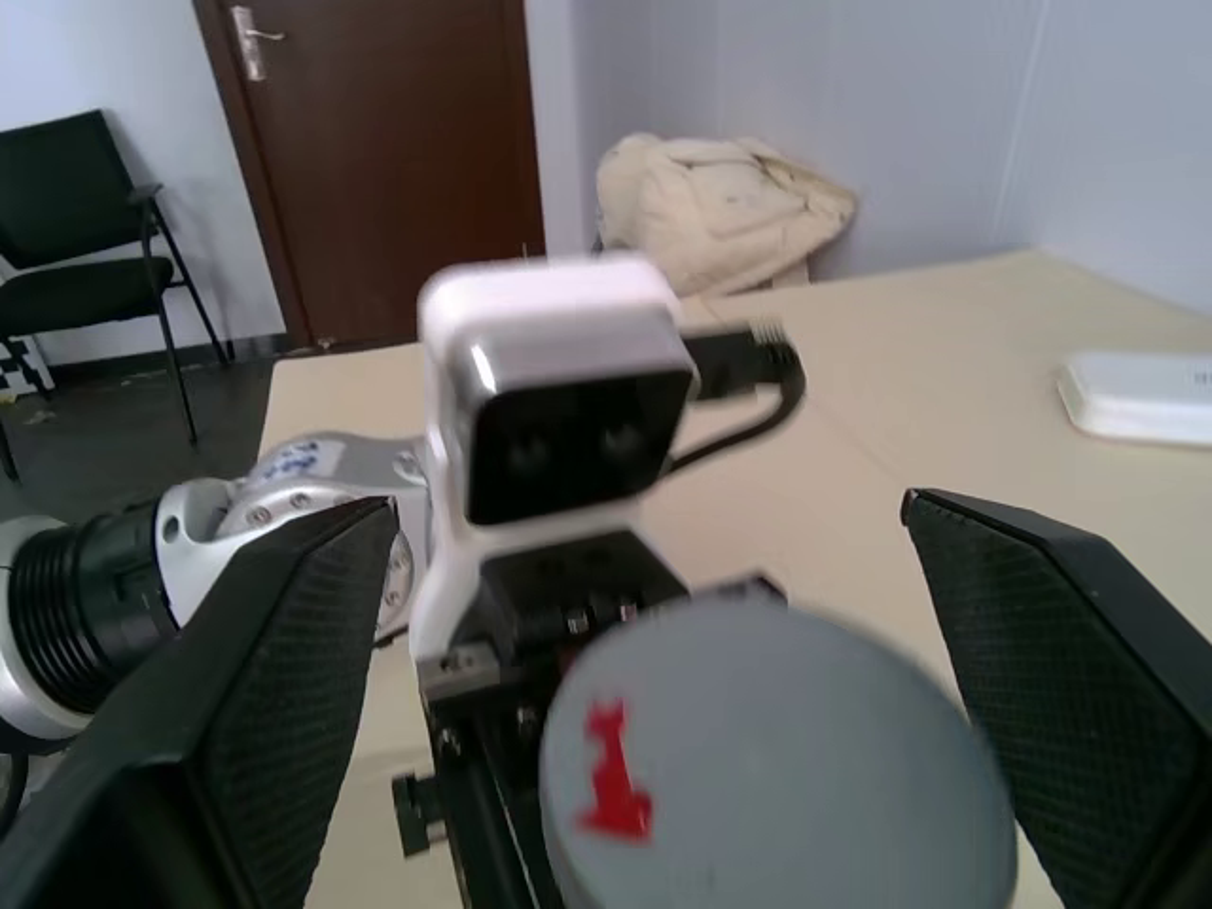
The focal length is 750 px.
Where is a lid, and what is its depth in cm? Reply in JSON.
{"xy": [767, 760], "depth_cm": 7.1}
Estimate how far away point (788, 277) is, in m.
1.160
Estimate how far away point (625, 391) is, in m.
0.127
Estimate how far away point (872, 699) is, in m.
0.077
